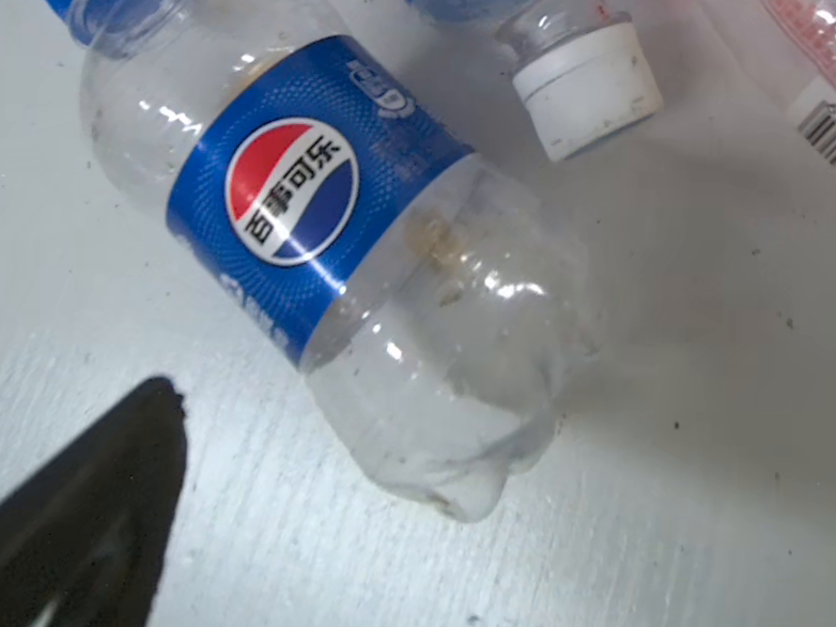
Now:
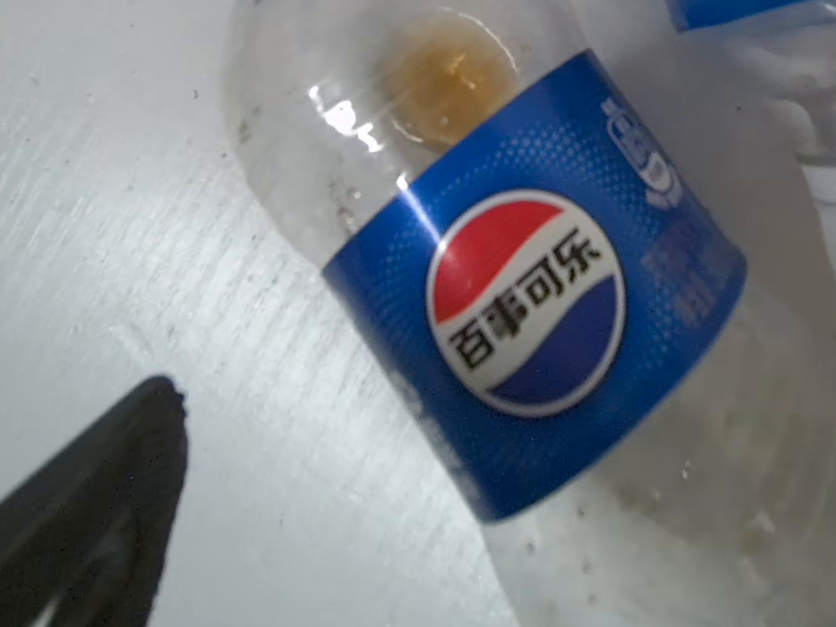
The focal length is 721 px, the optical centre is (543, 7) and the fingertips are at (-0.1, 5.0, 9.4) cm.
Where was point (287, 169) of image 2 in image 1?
[125, 149]
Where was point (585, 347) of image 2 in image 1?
[333, 207]
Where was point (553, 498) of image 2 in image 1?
[326, 314]
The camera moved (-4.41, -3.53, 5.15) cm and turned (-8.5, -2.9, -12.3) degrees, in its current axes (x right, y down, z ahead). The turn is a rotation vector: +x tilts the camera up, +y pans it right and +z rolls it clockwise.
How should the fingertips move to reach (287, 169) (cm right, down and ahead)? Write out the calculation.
In image 1: (125, 149)
Lens distortion: small
Without the rotation = (125, 149) rotated by (8.5, 2.9, 12.3) degrees = (167, -46)
Parallax in y = -46 - 169 = -215 px
Pixels from centre = -46 - 7 = -53 px
Depth = (focal length * move down - pixels from centre * move ahead) / parallax = (721 * (-3.53) - (-53) * 5.15) / (-215) = (-2545.13 - (-272.95)) / (-215) = -2272.18 / (-215) = 10.6 cm
Right of the camera ≈ -3.8 cm
Down from the camera ≈ 2.2 cm
From the fingertips = (right, down, depth) - fingertips = (-3.8, 2.2, 10.6) - (-0.1, 5.0, 9.4) = (-3.7, -2.8, 1.2) cm
Is that point where the fingertips would close? no
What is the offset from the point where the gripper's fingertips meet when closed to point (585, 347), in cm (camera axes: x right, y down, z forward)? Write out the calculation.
In image 1: (333, 207)
Lens distortion: small
Without the rotation = (333, 207) rotated by (8.5, 2.9, 12.3) degrees = (352, 51)
Parallax in y = 51 - 347 = -296 px
Pixels from centre = 51 - 7 = 44 px
Depth = (focal length * move down - pixels from centre * move ahead) / parallax = (721 * (-3.53) - 44 * 5.15) / (-296) = (-2545.13 - 226.6) / (-296) = -2771.73 / (-296) = 9.4 cm
Right of the camera ≈ 0.5 cm
Down from the camera ≈ 4.2 cm
From the fingertips = (right, down, depth) - fingertips = (0.5, 4.2, 9.4) - (-0.1, 5.0, 9.4) = (0.6, -0.8, 0.0) cm
Is that point where the fingertips would close? yes
